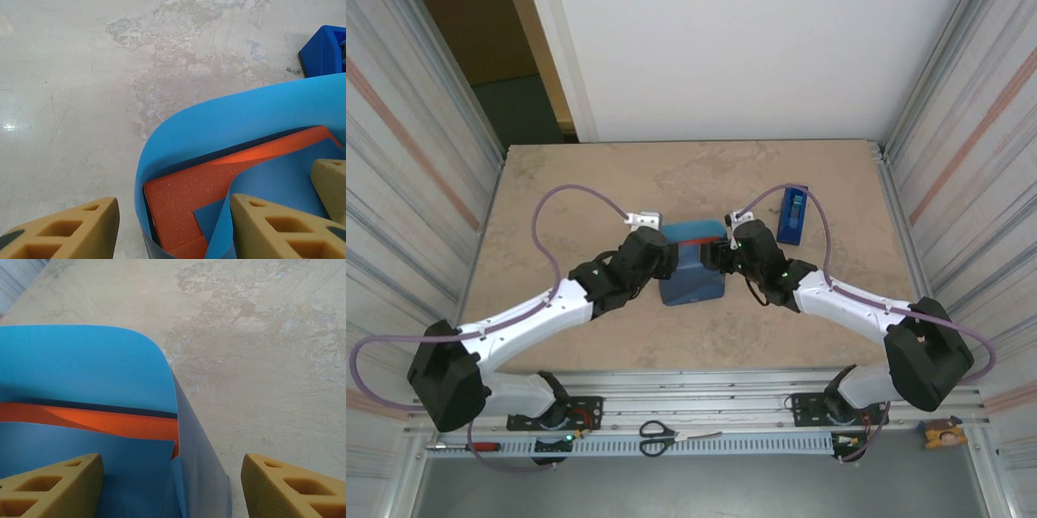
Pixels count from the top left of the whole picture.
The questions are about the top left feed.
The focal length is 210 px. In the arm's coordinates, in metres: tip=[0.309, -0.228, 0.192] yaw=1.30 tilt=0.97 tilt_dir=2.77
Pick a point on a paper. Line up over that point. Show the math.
Paper: at (227, 124)
Spot straight below the gripper: (165, 213)
Error right in the image ≈ 0.037 m
Error up in the image ≈ 0.051 m
Image right, in the arm's axes = (cos(yaw), sin(yaw)) = (cos(1.30), sin(1.30)) = (0.267, 0.964)
Image up, in the arm's axes = (-sin(yaw), cos(yaw)) = (-0.964, 0.267)
Move = error right × image right + error up × image up = 0.037 × (0.267, 0.964) + 0.051 × (-0.964, 0.267) = (-0.039, 0.049) m
Goal = tip + move = (0.309, -0.228) + (-0.039, 0.049) = (0.270, -0.179) m
Length of the move = √((-0.039)² + 0.049²) = 0.063 m
Lined up before the move (within 0.02 m)? 0.063 ≥ 0.02, so no
